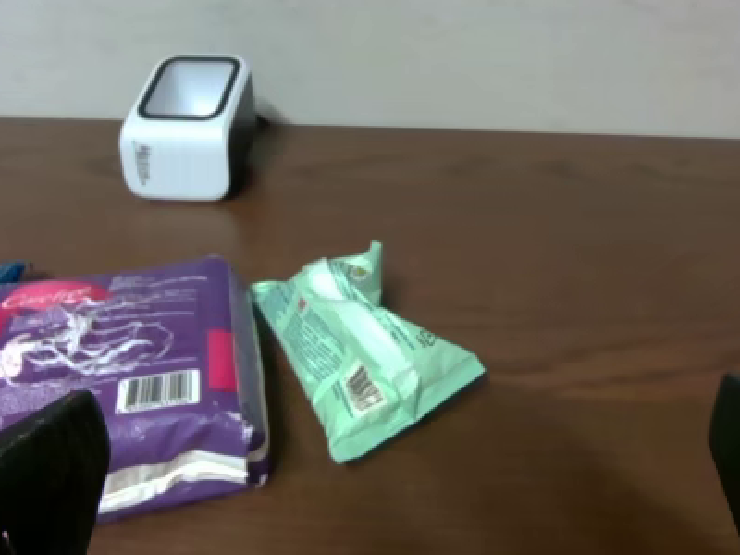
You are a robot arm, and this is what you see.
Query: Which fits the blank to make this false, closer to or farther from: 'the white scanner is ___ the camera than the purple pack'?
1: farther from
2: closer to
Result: 2
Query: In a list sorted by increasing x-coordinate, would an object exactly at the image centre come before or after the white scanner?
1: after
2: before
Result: 1
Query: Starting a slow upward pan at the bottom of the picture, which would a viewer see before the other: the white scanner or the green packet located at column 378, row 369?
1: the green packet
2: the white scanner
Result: 1
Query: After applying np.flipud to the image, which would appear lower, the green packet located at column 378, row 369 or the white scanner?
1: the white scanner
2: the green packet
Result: 1
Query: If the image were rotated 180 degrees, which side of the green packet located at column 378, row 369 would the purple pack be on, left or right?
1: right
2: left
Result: 1
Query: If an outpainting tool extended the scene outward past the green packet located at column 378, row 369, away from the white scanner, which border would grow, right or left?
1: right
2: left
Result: 1
